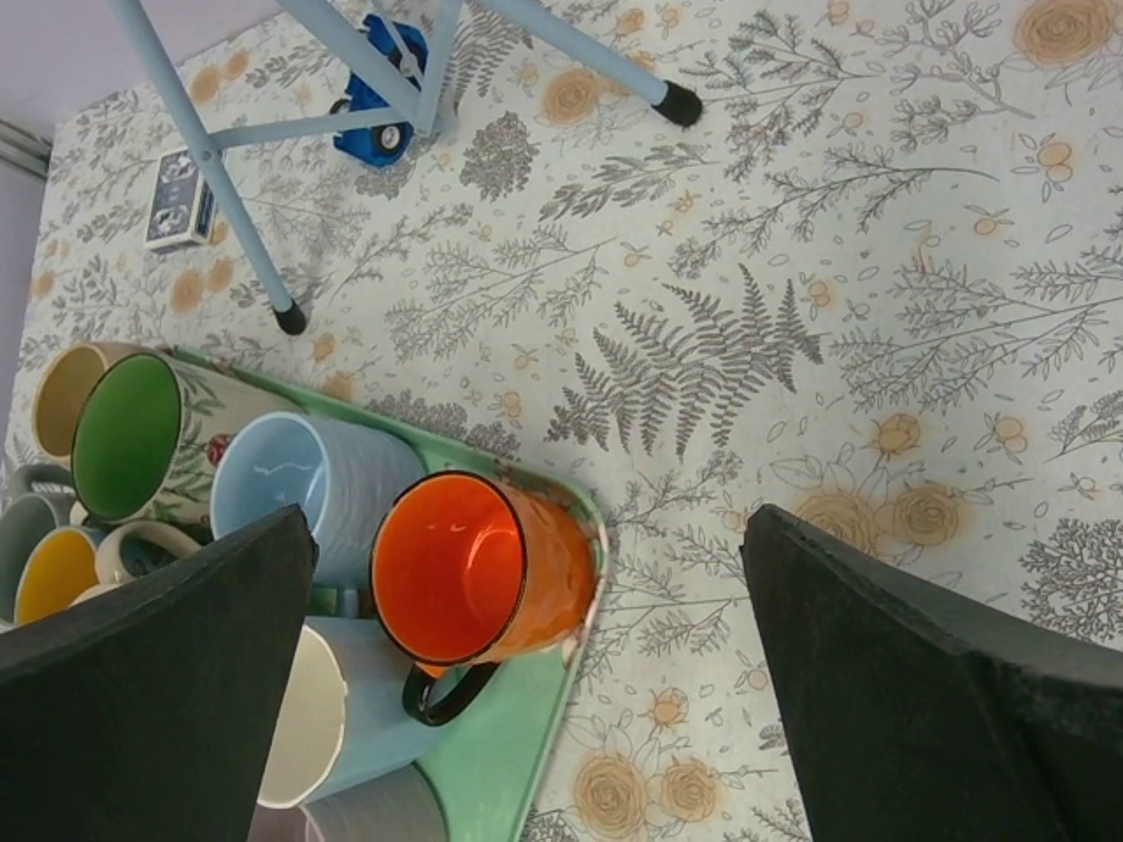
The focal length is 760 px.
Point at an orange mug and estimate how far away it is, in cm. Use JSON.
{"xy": [483, 569], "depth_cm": 42.8}
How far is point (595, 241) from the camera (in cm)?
45.3
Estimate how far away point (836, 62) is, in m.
0.405
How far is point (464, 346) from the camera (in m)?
0.483
